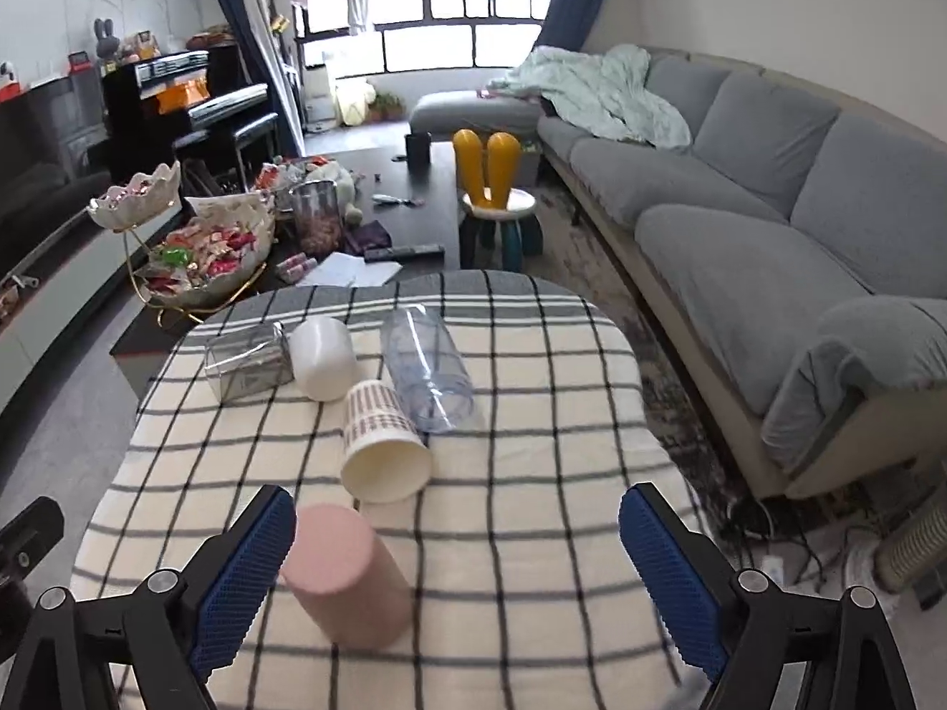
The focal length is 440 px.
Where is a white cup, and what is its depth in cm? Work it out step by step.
Position in the image: (324, 358)
Opposite edges: (311, 316), (335, 401)
Size in pixels = sqrt((335 - 311)^2 + (401 - 316)^2) = 88 px
Real size ≈ 9.1 cm
Depth = focal length * real size / size in pixels = 440 * 9.1 / 88 = 45.5 cm
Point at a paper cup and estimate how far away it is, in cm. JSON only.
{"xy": [381, 441], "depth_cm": 32.2}
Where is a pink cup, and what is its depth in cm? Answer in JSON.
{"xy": [346, 574], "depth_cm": 20.7}
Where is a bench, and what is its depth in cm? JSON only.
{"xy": [523, 593], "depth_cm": 29.4}
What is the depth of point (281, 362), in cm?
44.7
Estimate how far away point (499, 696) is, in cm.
23.7
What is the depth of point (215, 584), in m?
0.07
